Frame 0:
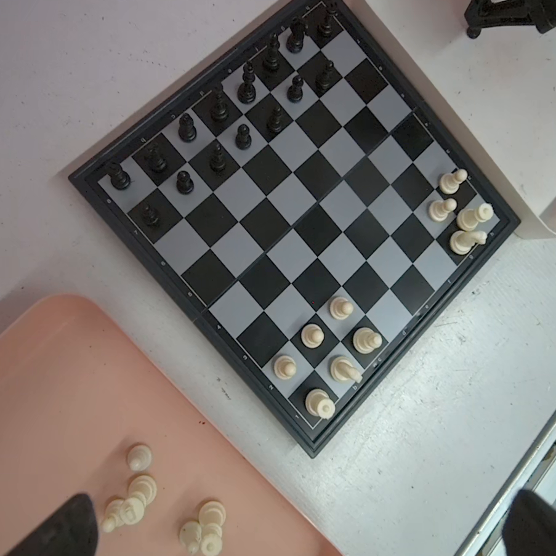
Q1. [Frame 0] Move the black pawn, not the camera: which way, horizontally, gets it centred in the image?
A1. right

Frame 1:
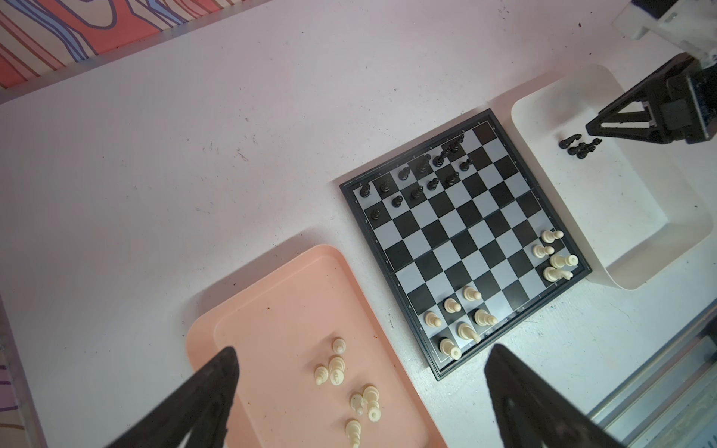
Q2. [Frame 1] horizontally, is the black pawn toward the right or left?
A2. right

